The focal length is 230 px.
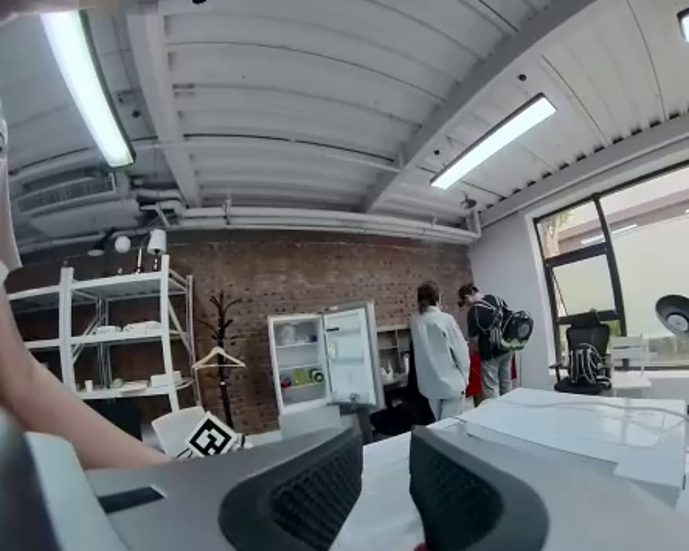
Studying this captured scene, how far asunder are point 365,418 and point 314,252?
6.618ft

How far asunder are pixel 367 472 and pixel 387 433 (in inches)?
71.42

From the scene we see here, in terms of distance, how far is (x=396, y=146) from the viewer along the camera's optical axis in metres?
2.126

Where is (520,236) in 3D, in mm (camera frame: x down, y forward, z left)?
(-657, 2822, -2500)

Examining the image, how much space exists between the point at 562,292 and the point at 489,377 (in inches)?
70.19

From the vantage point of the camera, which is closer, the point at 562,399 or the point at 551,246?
the point at 562,399

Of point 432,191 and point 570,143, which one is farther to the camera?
point 432,191

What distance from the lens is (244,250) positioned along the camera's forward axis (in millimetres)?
2665

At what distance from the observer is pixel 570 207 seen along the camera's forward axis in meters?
2.265

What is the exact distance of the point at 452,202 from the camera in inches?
123.49

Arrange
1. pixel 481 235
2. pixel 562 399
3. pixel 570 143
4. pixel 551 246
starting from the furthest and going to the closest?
pixel 481 235 > pixel 551 246 > pixel 570 143 > pixel 562 399

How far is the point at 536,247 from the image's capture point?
8.728 feet

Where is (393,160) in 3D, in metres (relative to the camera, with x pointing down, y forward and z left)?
(-1.198, 2.320, -0.465)

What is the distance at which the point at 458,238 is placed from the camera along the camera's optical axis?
133.19 inches

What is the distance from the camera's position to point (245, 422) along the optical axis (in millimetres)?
2159

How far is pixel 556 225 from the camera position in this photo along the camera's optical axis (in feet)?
8.176

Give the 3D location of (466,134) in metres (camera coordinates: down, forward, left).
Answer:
(-1.369, 1.886, -1.064)

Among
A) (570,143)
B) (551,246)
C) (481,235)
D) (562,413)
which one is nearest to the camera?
(562,413)

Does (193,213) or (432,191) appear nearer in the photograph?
(193,213)

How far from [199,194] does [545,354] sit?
185.51 inches

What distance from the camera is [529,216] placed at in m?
2.759

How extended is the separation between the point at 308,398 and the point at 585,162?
4.051 m

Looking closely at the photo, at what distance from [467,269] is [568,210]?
1822 millimetres
